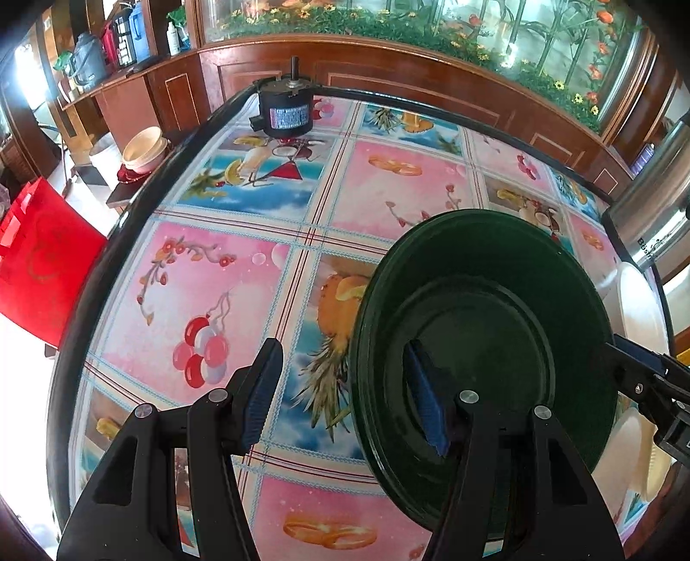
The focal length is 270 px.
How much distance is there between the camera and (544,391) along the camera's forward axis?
0.138 meters

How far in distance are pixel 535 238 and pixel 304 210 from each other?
0.166 meters

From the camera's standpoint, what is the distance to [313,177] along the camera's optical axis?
21.8cm

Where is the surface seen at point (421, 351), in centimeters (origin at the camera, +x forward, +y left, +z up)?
(10.4, -3.3, -2.8)

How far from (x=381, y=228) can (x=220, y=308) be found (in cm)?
12.8

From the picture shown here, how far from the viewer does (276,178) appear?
0.215m

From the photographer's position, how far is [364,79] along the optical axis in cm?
75.2

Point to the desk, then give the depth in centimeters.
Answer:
(216, 276), 16.9 centimeters

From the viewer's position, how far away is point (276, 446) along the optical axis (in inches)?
4.89

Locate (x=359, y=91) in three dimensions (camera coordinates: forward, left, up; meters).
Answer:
(0.302, -0.025, 0.266)

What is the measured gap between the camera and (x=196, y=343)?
147 millimetres

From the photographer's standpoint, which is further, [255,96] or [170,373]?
[255,96]

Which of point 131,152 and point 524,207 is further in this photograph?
point 131,152

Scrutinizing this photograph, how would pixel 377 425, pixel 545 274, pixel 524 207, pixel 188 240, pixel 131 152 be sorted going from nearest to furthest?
pixel 377 425, pixel 545 274, pixel 188 240, pixel 524 207, pixel 131 152

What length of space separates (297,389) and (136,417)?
9.5 cm

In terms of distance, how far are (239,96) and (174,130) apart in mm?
946

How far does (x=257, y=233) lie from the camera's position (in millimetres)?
187

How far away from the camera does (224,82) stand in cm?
78.4
